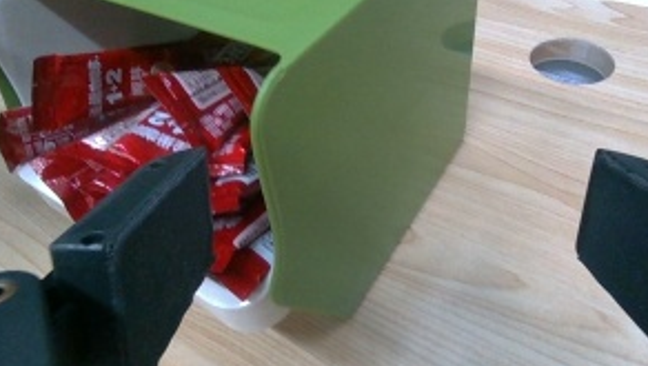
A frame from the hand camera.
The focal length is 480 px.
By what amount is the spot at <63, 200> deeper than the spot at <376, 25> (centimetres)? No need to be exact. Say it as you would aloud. Four centimetres.
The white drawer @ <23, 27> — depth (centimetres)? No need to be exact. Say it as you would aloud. Seventeen centimetres.
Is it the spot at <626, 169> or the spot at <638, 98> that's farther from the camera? The spot at <638, 98>.
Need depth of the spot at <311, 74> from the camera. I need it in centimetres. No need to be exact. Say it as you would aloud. Eleven centimetres.
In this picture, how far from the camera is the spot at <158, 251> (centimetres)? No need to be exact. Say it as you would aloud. Seven centimetres.
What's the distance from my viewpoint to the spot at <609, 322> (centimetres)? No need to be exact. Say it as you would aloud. Eighteen centimetres.
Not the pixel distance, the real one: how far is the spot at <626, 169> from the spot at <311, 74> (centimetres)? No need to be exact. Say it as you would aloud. Seven centimetres.
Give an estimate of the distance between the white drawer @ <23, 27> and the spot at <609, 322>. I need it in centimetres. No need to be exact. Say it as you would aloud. Twenty-five centimetres.
